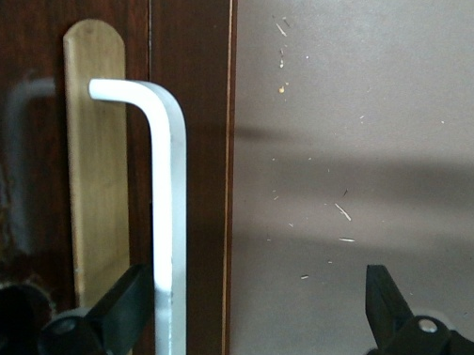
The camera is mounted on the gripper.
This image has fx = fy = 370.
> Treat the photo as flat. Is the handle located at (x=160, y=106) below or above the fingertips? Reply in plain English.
In the photo, the handle located at (x=160, y=106) is above the fingertips.
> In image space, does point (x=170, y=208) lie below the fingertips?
No.
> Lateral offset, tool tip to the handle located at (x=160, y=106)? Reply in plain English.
Should be 2.9 cm left.
